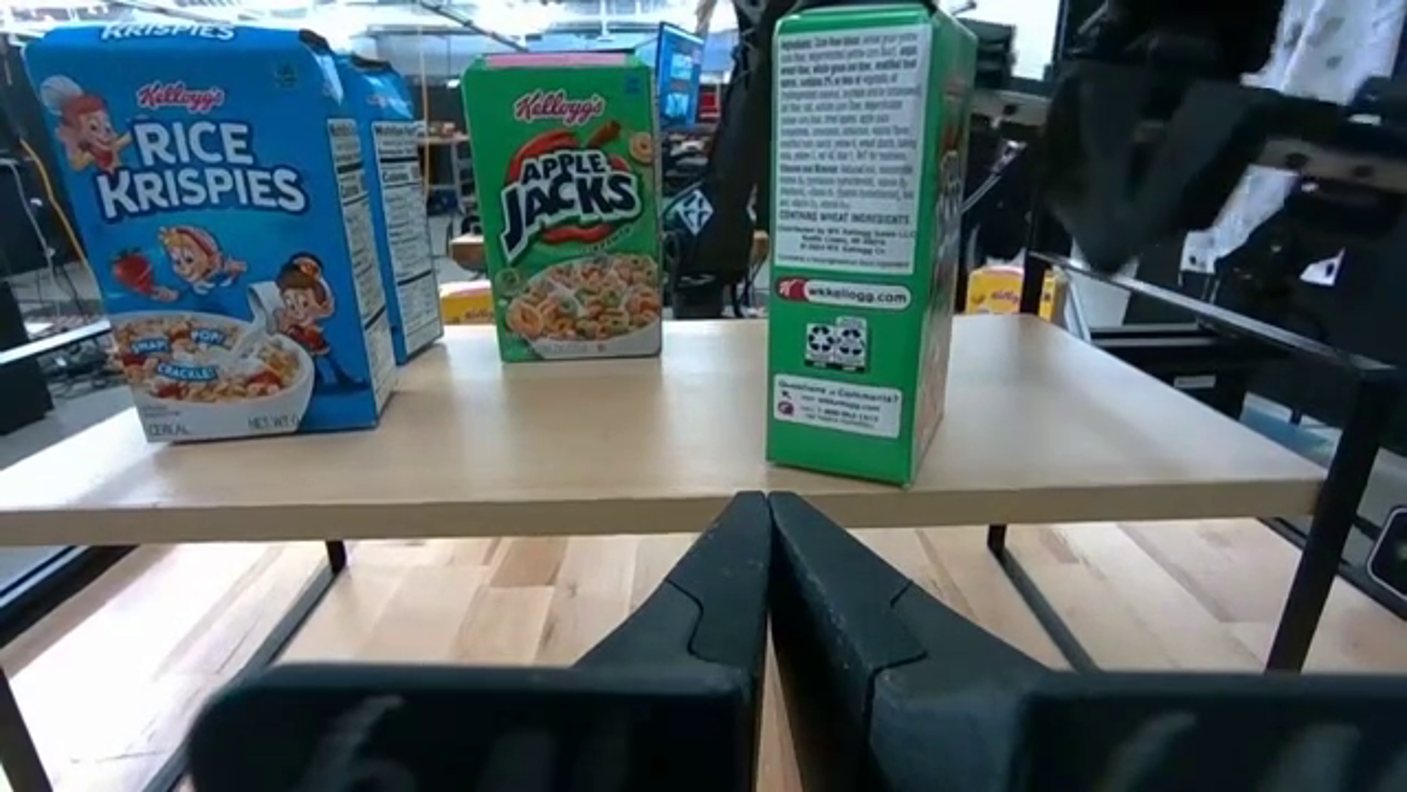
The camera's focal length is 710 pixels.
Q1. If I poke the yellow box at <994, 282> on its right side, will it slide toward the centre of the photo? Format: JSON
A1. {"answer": "yes"}

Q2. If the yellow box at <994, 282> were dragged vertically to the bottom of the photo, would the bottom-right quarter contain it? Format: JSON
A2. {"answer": "yes"}

